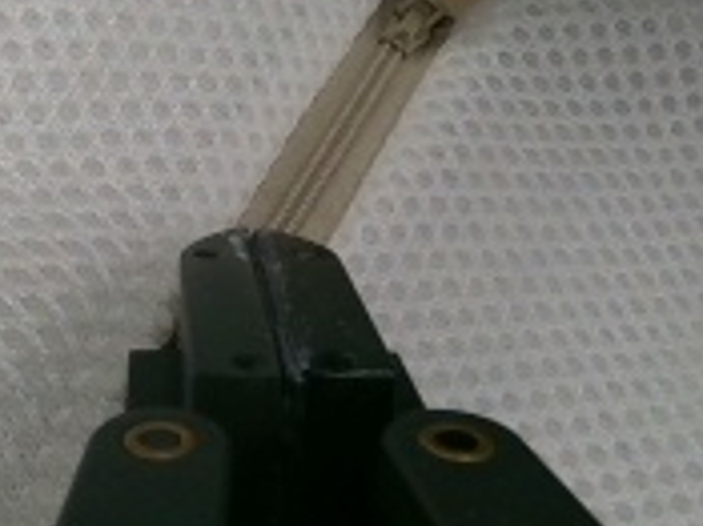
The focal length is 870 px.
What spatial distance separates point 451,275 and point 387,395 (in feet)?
0.22

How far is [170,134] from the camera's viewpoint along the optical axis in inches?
5.13

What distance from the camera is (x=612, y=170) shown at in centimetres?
15.9

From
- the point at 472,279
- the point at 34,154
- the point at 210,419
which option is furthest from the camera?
the point at 472,279

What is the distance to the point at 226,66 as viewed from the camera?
0.451 feet

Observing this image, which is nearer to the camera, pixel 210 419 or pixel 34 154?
pixel 210 419

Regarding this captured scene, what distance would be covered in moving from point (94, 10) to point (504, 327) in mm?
80

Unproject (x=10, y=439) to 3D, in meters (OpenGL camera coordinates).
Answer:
(-0.043, -0.023, -0.105)

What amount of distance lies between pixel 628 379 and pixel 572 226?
0.085ft

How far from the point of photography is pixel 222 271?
0.10m

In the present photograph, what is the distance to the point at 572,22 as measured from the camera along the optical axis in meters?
0.16

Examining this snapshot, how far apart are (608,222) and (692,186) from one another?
0.054ft

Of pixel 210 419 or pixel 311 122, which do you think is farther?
pixel 311 122

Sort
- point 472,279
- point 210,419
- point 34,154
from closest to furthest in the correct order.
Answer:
point 210,419
point 34,154
point 472,279

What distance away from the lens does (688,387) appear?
15.1cm

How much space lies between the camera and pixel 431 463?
0.229ft

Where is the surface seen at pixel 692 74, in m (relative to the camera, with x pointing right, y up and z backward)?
(0.056, 0.032, -0.162)

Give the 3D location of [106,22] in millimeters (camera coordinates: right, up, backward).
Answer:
(-37, 37, -128)

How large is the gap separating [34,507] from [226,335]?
40 mm

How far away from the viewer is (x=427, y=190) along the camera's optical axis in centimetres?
14.4

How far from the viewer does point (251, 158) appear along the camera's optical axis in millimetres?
131

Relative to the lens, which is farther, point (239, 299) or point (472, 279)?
point (472, 279)

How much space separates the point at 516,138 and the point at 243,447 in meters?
0.09
